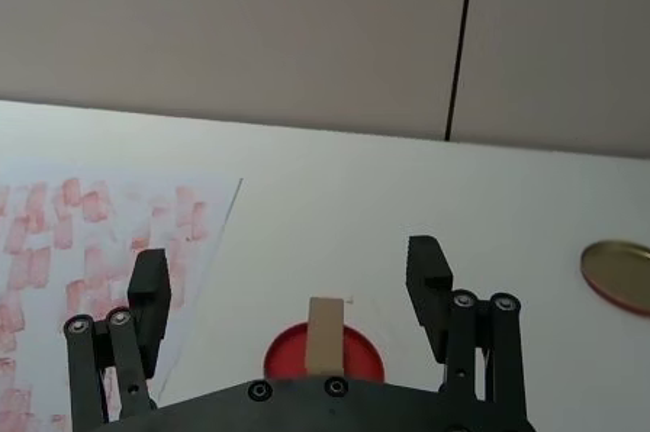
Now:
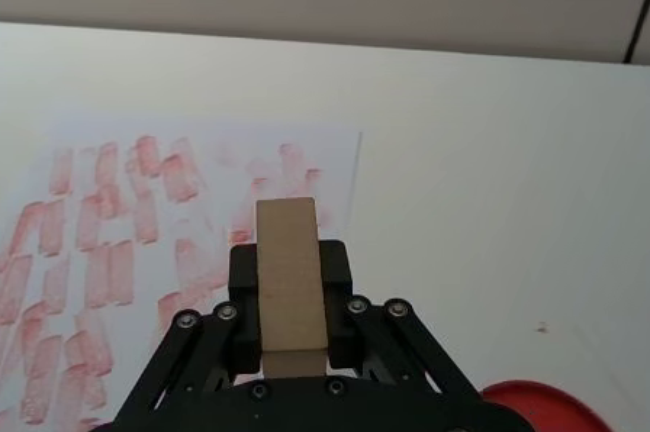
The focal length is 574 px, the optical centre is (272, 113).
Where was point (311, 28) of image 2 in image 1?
[213, 109]
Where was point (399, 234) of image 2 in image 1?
[258, 244]
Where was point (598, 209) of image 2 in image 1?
[403, 230]
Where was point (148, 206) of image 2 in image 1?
[67, 225]
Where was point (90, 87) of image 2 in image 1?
[29, 144]
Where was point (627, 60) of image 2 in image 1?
[447, 138]
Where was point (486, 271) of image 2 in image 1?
[317, 267]
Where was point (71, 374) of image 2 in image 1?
out of view
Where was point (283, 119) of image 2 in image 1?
[182, 170]
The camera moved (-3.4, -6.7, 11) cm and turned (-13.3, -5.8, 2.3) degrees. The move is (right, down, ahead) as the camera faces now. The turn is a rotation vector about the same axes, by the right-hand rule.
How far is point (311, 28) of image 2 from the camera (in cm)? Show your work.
In image 1: (213, 109)
Lens distortion: small
With the camera's turn undone = (213, 109) rotated by (13.3, 5.8, -2.3) degrees = (268, -25)
Disparity in y = -25 - 28 = -53 px
Pixels from centre = -25 - 113 = -138 px
Depth = (focal length * move down - pixels from centre * move ahead) / disparity = (574 * (-6.7) - (-138) * 11) / (-53) = (-3845.8 - (-1518)) / (-53) = -2327.8 / (-53) = 43.9 cm
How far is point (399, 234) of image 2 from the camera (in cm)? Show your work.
In image 1: (258, 244)
Lens distortion: small
With the camera's turn undone = (258, 244) rotated by (13.3, 5.8, -2.3) degrees = (319, 108)
Disparity in y = 108 - 234 = -126 px
Pixels from centre = 108 - 113 = -5 px
Depth = (focal length * move down - pixels from centre * move ahead) / disparity = (574 * (-6.7) - (-5) * 11) / (-126) = (-3845.8 - (-55)) / (-126) = -3790.8 / (-126) = 30.1 cm
